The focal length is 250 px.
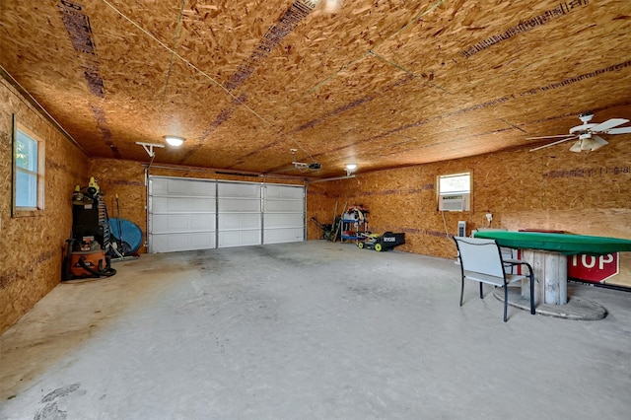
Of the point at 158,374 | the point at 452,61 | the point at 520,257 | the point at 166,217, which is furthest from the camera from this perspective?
the point at 166,217

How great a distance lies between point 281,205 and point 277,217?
0.49 meters

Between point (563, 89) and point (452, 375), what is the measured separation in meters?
3.20

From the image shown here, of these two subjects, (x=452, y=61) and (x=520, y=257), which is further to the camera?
(x=520, y=257)

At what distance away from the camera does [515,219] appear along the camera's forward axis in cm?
539

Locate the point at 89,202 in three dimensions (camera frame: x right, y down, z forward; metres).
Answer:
(-4.69, -0.15, 5.11)

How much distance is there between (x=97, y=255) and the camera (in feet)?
15.0

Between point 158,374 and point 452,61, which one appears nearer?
point 158,374

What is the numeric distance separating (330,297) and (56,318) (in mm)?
3253

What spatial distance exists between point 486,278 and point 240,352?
2.81 metres

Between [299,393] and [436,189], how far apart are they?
6.46m

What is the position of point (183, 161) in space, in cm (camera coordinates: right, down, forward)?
(-374, -139, 700)

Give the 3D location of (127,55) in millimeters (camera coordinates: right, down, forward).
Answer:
(-1620, -1331, 2127)

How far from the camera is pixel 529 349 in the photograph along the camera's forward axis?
2.21 metres

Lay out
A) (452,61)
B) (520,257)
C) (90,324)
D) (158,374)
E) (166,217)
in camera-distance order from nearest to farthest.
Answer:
1. (158,374)
2. (452,61)
3. (90,324)
4. (520,257)
5. (166,217)

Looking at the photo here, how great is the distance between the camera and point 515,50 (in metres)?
2.06

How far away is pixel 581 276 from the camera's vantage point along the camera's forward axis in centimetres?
442

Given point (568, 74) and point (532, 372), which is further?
point (568, 74)

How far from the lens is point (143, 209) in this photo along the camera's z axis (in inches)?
280

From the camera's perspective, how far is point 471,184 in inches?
241

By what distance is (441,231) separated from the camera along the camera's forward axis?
675 centimetres

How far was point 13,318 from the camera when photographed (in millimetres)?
2674

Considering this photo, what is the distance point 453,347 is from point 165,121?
4.68m
